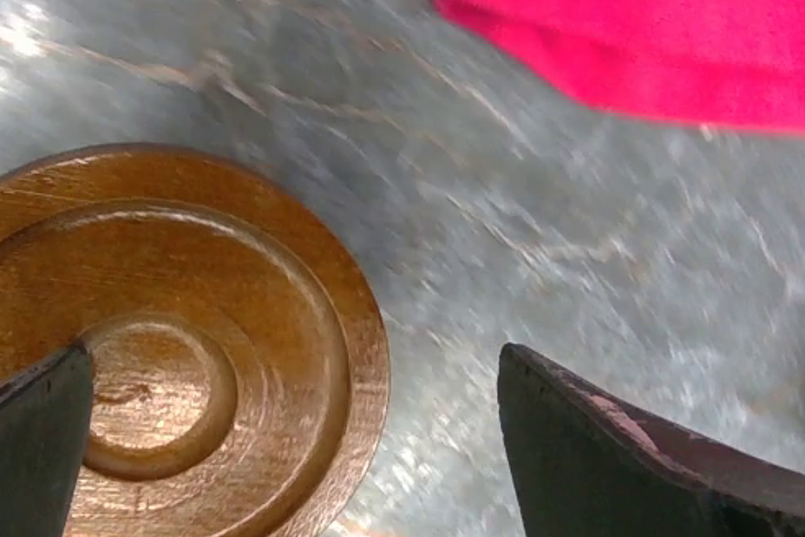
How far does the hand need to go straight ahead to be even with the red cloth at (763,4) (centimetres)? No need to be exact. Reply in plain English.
Around 6 cm forward.
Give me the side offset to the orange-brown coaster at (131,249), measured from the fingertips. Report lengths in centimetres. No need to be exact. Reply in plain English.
That's 3 cm left.
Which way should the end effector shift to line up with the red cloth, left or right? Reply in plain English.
Right, judging by the image.
